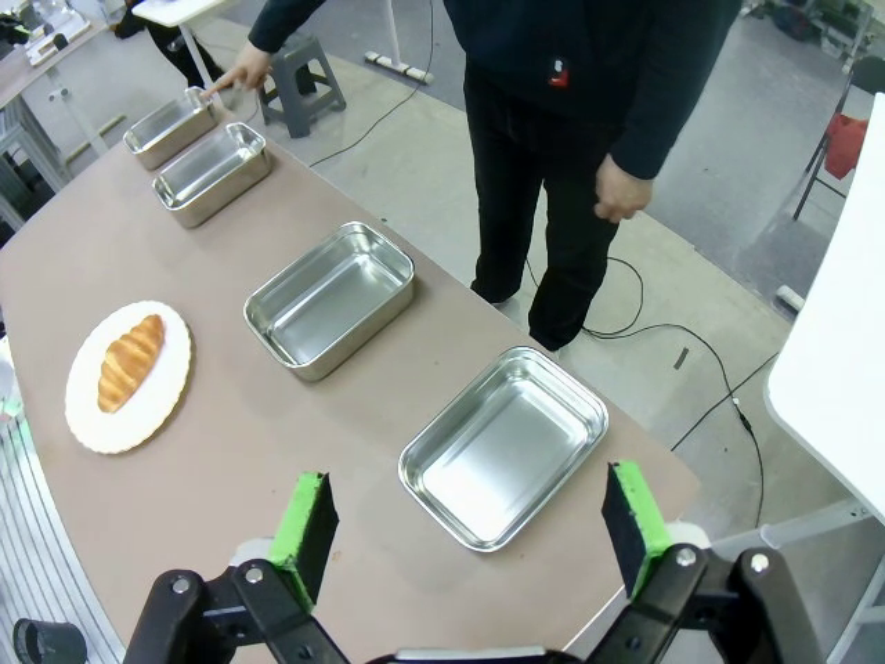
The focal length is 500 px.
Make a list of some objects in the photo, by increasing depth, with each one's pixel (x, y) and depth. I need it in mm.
white table: [826, 386], 496 mm
silver metal tray: [506, 444], 502 mm
white table: [221, 475], 511 mm
white plate: [150, 407], 546 mm
croissant: [130, 358], 552 mm
silver metal tray: [317, 311], 604 mm
silver metal tray: [224, 165], 766 mm
silver metal tray: [173, 126], 774 mm
red cloth: [846, 134], 1326 mm
gray plastic stool: [292, 80], 1952 mm
white table: [393, 62], 2375 mm

